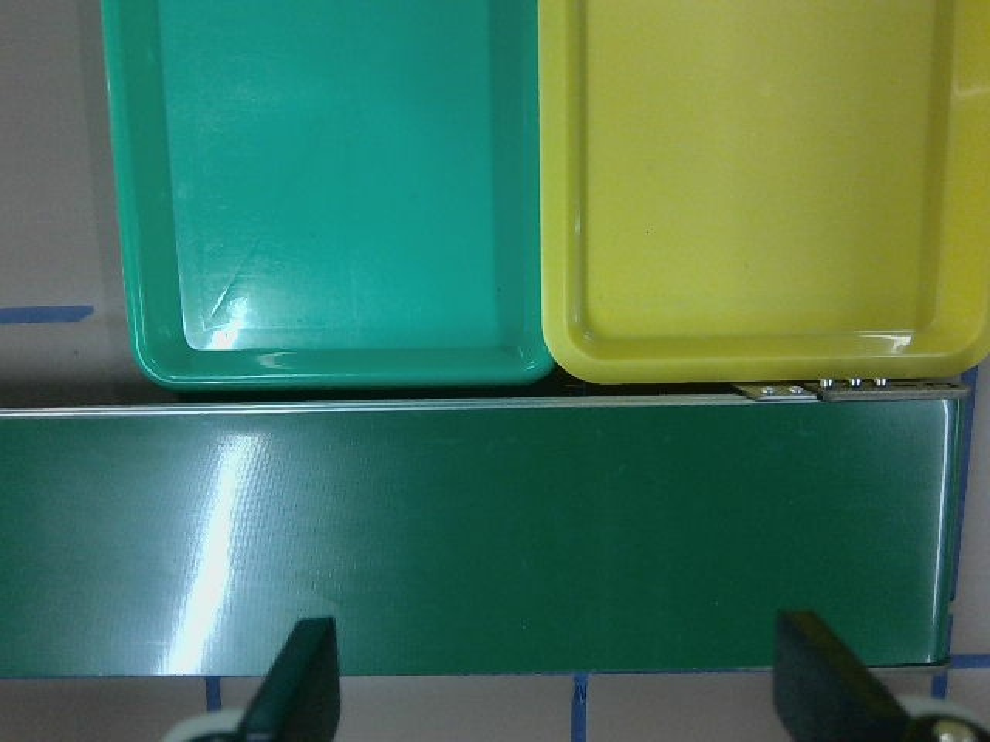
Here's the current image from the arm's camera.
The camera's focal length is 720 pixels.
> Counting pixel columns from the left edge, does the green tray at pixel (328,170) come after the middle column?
no
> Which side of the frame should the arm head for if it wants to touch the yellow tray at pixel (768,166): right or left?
right
